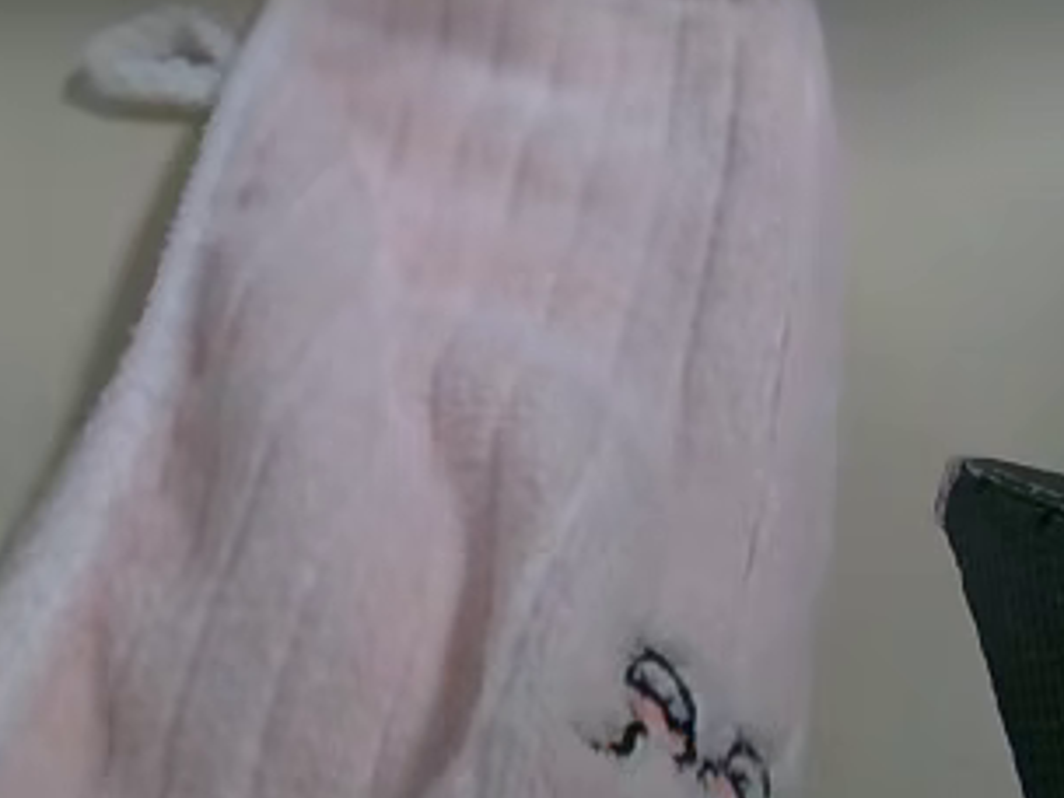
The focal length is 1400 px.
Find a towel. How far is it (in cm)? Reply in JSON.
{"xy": [369, 761], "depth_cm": 14.1}
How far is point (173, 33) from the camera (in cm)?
28.9
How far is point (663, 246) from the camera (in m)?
0.221
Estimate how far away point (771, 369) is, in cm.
20.5
